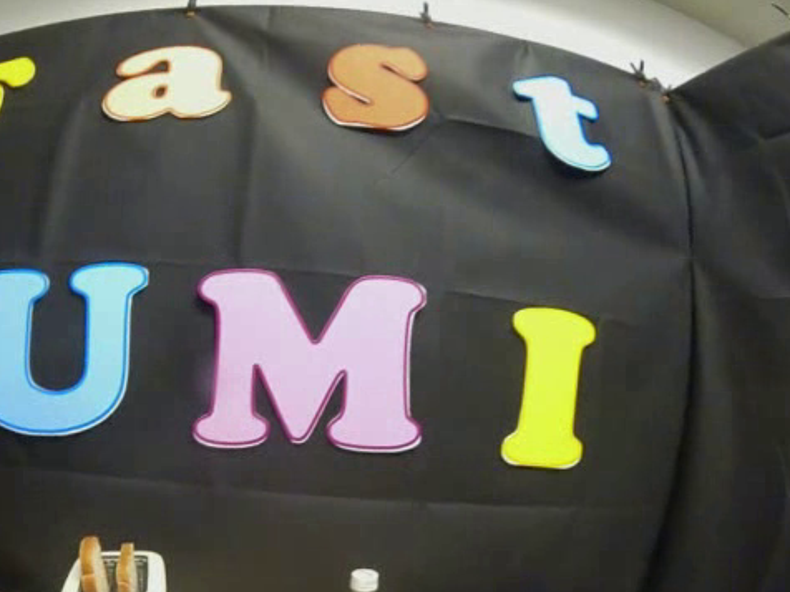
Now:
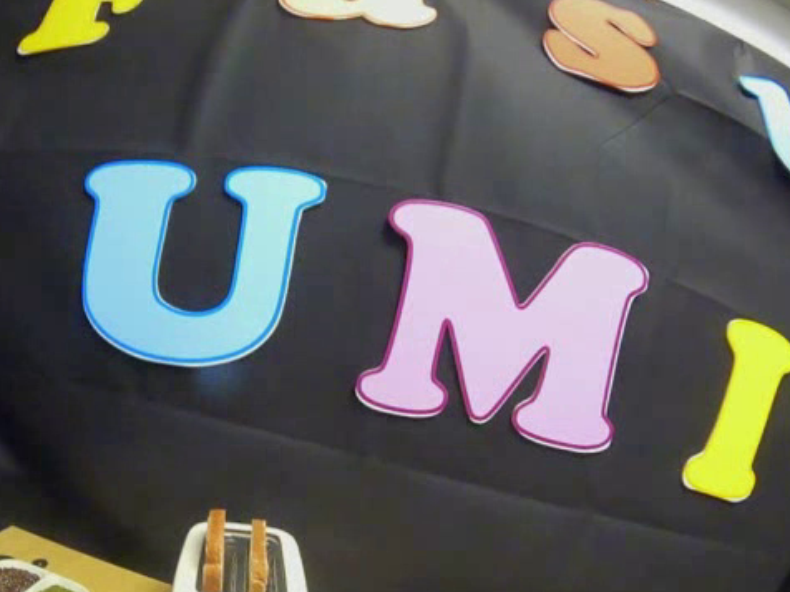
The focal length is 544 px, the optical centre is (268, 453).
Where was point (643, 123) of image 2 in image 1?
[415, 156]
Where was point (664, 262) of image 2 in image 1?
[441, 277]
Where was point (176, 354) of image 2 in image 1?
[51, 426]
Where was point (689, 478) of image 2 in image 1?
[510, 455]
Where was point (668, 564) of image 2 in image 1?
[517, 535]
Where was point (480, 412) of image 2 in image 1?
[298, 434]
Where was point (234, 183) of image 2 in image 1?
[78, 281]
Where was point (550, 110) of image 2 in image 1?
[329, 164]
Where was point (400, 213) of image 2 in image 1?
[207, 285]
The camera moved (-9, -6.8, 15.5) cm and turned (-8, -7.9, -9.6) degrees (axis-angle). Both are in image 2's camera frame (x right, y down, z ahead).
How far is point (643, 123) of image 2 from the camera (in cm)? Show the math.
In image 1: (415, 156)
Lens distortion: too large to triangulate
Depth ≈ 47.8 cm
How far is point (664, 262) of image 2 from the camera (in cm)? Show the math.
In image 1: (441, 277)
Lens distortion: too large to triangulate
Depth ≈ 53.6 cm
